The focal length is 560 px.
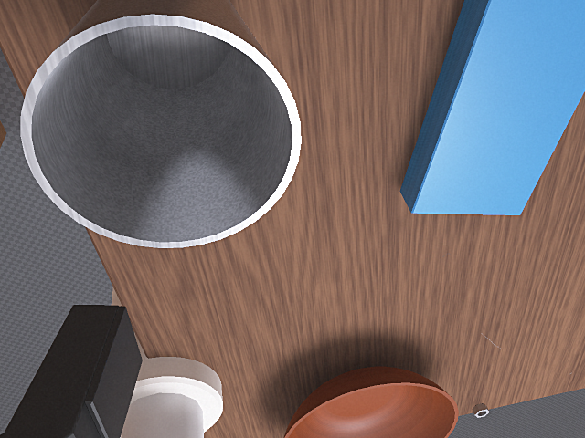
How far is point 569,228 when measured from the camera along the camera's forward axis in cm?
39.1

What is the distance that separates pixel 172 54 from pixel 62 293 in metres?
1.241

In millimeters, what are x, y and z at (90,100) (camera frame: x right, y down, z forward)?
(-80, -47, 225)

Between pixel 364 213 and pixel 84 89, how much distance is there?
187mm

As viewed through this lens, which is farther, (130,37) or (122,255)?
(122,255)

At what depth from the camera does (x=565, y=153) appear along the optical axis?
1.133 ft

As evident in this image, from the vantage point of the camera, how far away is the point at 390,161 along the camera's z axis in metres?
0.327

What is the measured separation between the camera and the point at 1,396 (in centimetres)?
157.8

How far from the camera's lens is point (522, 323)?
1.497 feet

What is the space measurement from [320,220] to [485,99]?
121mm

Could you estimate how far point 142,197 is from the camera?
0.218 m

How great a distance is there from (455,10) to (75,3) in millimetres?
177

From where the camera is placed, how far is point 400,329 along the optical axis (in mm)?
434

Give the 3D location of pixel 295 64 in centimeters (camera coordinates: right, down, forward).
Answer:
(0.2, -7.7, 27.9)

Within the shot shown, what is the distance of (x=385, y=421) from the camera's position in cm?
50.3
